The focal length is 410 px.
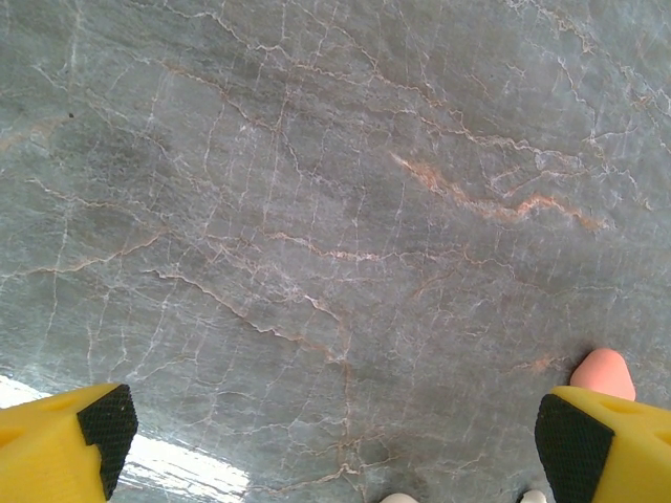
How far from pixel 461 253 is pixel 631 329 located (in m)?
0.20

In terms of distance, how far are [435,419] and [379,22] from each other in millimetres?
216

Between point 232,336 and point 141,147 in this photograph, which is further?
point 232,336

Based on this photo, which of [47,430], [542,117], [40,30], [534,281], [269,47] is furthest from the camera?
[534,281]

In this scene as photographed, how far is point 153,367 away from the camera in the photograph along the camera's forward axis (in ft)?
0.56

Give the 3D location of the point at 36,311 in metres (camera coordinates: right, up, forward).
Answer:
(-0.106, -0.021, 0.147)

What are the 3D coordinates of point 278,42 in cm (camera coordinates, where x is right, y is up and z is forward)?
(-2.1, 8.4, 16.4)

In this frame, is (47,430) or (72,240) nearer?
(47,430)

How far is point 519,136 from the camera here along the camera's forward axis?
229mm

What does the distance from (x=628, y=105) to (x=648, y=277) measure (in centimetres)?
13.6

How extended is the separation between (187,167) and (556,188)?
214 millimetres

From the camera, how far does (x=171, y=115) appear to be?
153 mm

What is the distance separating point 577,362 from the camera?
11.72 inches

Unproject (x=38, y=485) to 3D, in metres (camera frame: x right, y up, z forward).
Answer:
(-0.047, -0.037, 0.065)

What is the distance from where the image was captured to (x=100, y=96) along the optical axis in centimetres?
14.2

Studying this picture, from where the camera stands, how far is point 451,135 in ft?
0.69

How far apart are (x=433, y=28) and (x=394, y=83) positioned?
0.108 ft

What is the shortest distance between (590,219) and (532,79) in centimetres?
10.6

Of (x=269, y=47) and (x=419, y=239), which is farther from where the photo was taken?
(x=419, y=239)

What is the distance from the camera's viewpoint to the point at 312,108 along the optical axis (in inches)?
6.91

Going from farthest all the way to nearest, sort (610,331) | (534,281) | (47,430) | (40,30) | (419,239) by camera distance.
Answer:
(610,331) > (534,281) > (419,239) > (40,30) > (47,430)

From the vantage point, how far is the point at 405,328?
0.22 meters

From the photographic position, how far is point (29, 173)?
138 mm
